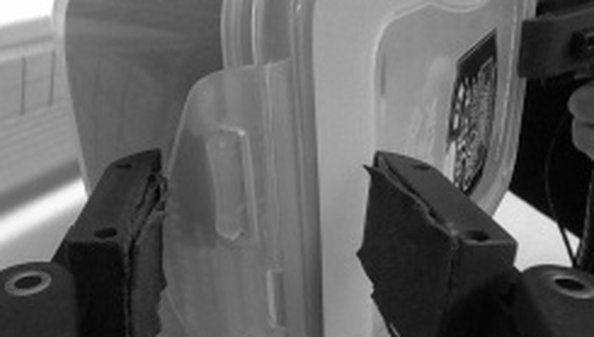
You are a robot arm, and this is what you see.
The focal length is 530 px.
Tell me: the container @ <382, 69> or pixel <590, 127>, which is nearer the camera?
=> container @ <382, 69>
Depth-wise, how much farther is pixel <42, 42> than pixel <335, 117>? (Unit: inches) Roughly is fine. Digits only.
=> 11
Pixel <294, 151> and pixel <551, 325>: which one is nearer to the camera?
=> pixel <551, 325>
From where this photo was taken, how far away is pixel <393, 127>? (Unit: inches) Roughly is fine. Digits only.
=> 6
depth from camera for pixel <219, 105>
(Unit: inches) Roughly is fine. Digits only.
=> 4
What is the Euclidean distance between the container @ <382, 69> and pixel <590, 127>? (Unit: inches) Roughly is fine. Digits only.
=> 8
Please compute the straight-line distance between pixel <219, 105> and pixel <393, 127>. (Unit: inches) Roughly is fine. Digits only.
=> 3
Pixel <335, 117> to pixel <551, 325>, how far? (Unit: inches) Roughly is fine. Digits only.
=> 2
